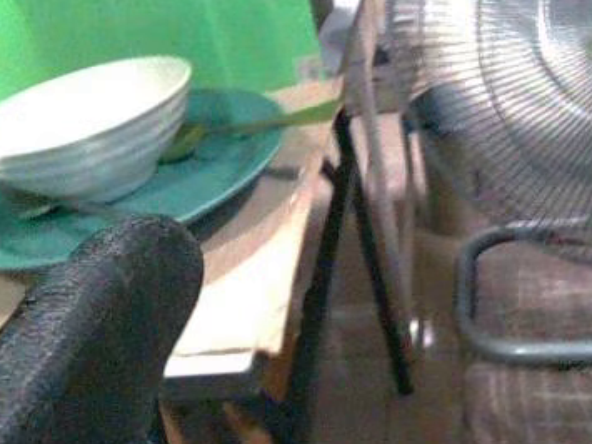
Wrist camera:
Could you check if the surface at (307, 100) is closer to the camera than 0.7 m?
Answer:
Yes.
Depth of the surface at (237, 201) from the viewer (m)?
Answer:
Approximately 0.388 m.
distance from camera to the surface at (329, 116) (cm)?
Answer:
Approximately 45.1 cm.
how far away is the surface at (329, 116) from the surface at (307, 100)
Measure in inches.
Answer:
Approximately 2.5 in.
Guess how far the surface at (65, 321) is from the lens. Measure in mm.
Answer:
Approximately 71 mm.
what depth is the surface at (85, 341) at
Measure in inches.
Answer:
Approximately 2.8 in.
